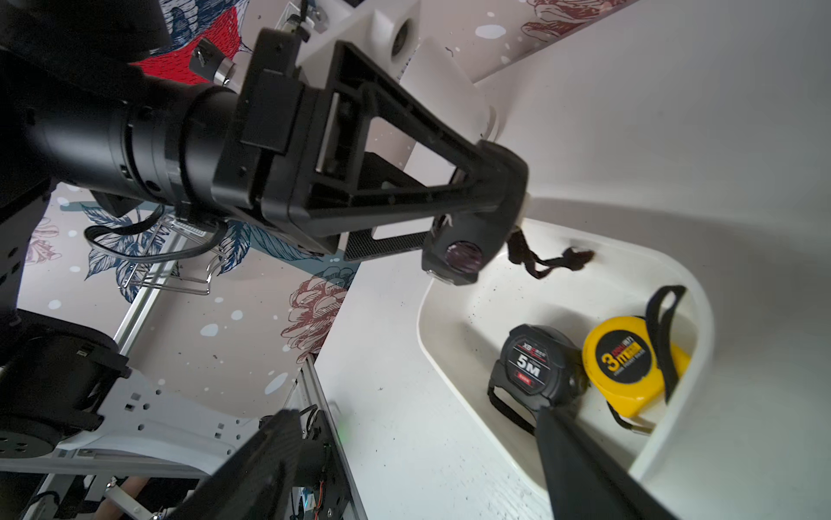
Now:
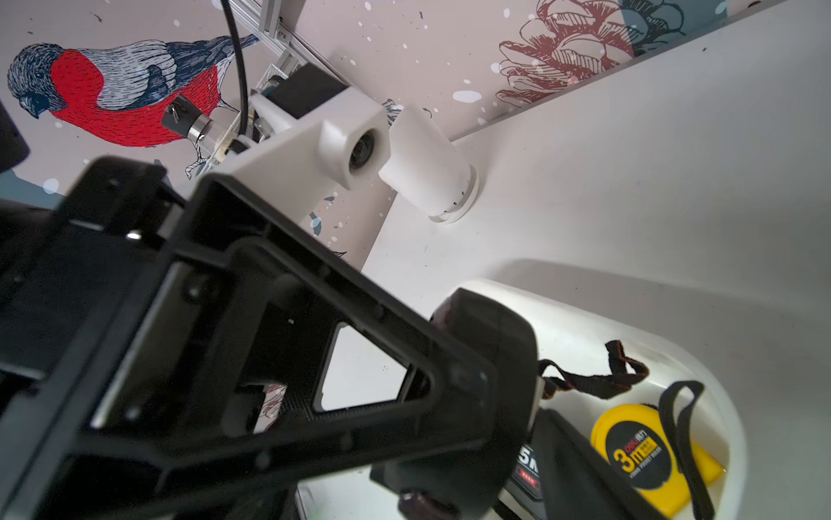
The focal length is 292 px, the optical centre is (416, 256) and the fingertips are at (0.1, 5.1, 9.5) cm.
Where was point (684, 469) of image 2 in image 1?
[662, 365]
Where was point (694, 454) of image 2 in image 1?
[672, 353]
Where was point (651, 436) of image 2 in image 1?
[637, 341]
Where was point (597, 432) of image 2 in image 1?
[589, 341]
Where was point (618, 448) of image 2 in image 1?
[606, 352]
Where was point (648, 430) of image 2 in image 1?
[635, 336]
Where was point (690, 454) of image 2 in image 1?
[669, 353]
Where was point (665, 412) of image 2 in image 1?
[651, 319]
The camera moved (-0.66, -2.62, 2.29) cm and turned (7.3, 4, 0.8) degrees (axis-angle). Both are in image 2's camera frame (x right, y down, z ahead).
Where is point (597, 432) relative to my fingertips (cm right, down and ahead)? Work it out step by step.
In image 1: (589, 341)
Lens distortion: small, but non-square pixels can throw off triangulation
Depth by eye ~ 20.6 cm
Right of the camera ~ 12.8 cm
Down from the camera ~ 11.6 cm
From the fingertips = (right, down, depth) - fingertips = (12.8, 11.6, 20.6) - (0.1, 5.1, 9.5) = (12.7, 6.5, 11.1) cm
Between the fingers? no
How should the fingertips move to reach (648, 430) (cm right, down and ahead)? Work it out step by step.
In image 1: (635, 336)
Lens distortion: small, but non-square pixels can throw off triangulation
Depth by eye ~ 18.7 cm
Right of the camera ~ 14.9 cm
Down from the camera ~ 10.4 cm
From the fingertips = (right, down, depth) - fingertips = (14.9, 10.4, 18.7) - (0.1, 5.1, 9.5) = (14.8, 5.3, 9.2) cm
Between the fingers? no
